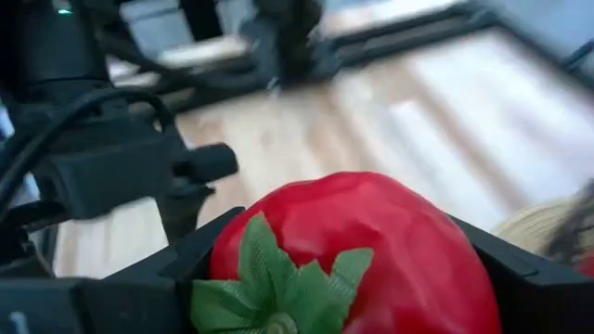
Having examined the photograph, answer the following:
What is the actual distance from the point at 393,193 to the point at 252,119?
393 millimetres

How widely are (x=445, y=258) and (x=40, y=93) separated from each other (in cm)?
20.7

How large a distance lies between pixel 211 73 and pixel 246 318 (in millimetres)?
498

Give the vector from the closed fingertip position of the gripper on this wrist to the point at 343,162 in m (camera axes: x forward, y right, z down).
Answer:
(0.282, 0.049, -0.026)

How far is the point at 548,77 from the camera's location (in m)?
0.46

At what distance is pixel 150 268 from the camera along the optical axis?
6.3 cm

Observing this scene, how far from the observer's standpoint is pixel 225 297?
61mm

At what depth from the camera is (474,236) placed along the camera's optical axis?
0.08 metres

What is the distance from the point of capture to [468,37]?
21.07 inches

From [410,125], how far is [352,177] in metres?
0.38

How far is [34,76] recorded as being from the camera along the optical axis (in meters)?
0.16

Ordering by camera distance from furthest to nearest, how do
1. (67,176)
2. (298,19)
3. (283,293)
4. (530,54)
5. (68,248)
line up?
(530,54)
(298,19)
(68,248)
(67,176)
(283,293)

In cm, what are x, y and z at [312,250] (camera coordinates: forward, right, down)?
(6.4, 0.3, 1.7)

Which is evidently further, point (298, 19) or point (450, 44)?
point (450, 44)

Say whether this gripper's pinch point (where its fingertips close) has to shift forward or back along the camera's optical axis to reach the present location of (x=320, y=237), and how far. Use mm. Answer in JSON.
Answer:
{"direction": "back", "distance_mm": 44}

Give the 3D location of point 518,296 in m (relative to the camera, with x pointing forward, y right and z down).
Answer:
(0.061, 0.045, 0.026)

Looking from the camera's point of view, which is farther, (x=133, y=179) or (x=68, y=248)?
(x=68, y=248)

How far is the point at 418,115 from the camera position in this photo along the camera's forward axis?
432 millimetres

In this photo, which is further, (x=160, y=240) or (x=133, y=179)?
(x=160, y=240)

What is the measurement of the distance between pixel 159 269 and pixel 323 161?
1.113ft

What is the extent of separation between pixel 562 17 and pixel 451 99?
0.946 feet

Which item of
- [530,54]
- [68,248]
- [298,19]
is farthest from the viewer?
[530,54]

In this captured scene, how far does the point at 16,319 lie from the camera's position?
3.6 cm

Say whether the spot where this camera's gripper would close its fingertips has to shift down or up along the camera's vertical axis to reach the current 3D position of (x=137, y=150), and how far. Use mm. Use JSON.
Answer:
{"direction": "up", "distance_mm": 27}

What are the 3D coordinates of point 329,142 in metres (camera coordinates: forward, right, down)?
(0.414, 0.042, -0.036)

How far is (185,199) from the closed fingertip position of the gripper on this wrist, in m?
0.14

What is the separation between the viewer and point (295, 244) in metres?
0.07
